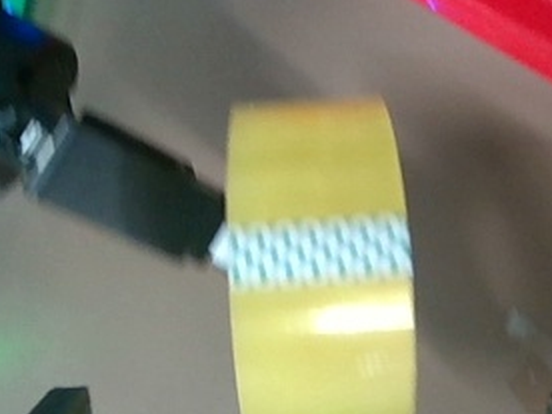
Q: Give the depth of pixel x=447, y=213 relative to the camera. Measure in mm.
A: About 373 mm
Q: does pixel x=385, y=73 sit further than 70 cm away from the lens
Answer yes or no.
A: No
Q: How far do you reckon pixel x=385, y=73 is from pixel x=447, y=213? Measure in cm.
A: About 8.0 cm
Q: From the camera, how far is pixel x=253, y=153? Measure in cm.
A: About 25.6 cm
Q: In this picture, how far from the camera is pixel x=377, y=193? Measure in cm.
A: About 24.2 cm
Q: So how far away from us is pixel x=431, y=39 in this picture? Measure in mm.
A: About 368 mm
